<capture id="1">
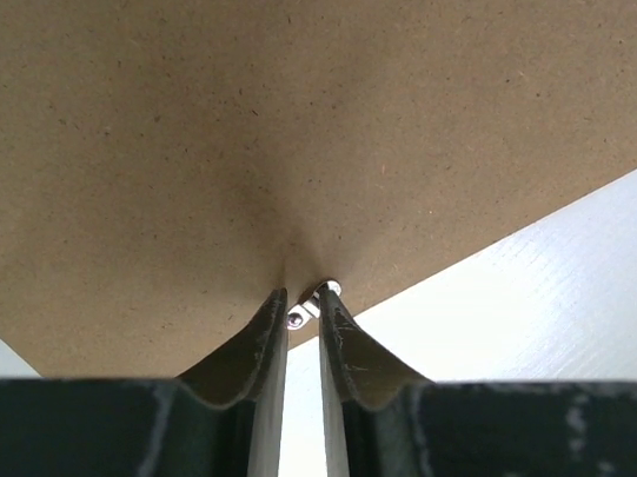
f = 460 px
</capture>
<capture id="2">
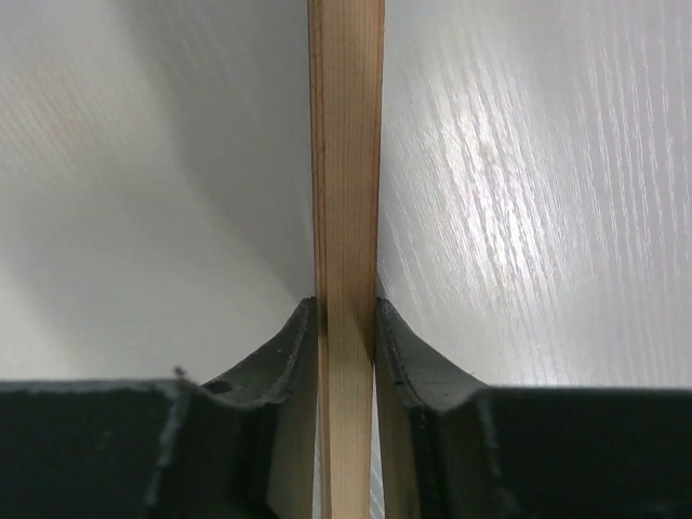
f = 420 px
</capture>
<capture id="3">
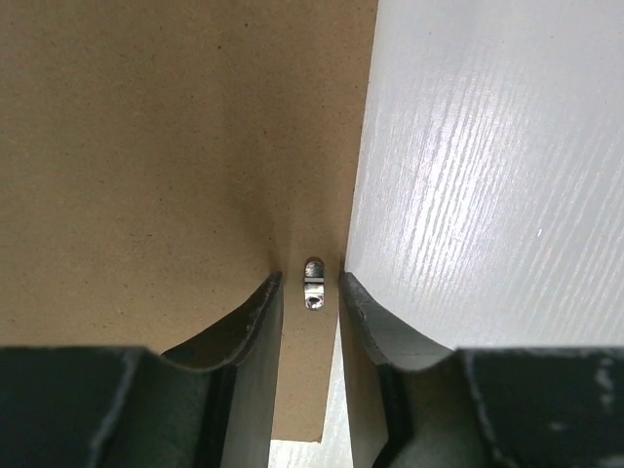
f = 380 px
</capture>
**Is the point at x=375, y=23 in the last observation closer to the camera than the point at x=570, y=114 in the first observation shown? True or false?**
True.

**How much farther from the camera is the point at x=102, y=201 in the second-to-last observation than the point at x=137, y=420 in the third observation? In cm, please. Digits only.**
10.3

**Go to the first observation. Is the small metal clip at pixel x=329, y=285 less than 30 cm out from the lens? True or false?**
True.

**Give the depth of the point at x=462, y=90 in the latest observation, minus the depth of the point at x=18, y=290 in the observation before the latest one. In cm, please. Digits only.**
-2.9

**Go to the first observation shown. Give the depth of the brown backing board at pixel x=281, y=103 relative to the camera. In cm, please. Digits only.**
13.4

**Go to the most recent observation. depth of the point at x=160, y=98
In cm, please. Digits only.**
12.7

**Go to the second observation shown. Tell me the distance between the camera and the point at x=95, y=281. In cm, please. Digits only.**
14.9

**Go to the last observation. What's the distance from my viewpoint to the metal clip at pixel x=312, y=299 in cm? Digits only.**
15.8

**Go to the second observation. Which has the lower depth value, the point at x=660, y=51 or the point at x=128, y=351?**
point at x=660, y=51

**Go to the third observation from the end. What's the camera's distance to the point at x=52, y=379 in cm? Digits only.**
3.5

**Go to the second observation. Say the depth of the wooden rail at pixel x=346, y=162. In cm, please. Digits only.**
11.3

